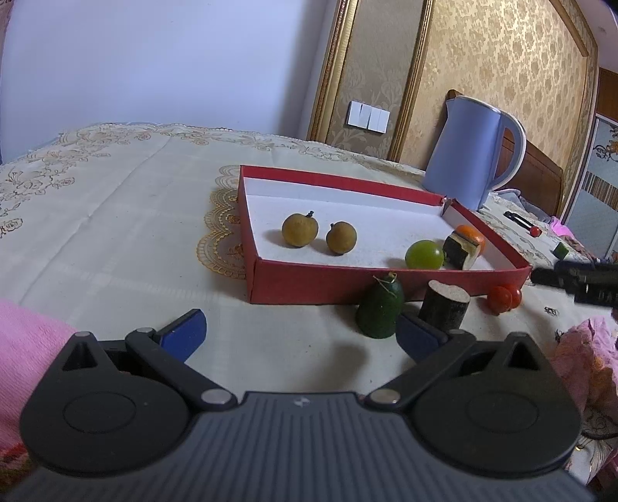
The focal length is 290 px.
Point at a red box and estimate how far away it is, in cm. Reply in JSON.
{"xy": [273, 281], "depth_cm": 16.7}
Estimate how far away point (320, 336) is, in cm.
16.2
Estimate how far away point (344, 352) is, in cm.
15.5
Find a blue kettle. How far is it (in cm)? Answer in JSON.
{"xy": [462, 164], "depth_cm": 49.5}
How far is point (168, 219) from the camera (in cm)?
24.2
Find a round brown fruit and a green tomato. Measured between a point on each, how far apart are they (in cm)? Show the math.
Round brown fruit: at (299, 229), depth ~ 23.1 cm
Green tomato: at (423, 255), depth ~ 22.7 cm
Offset in the image plane ~ 10.7 cm
Depth offset = 23.1 - 22.7 = 0.4 cm
Distance = sqrt(offset in the image plane**2 + depth offset**2) = sqrt(10.7**2 + 0.4**2) = 10.7 cm
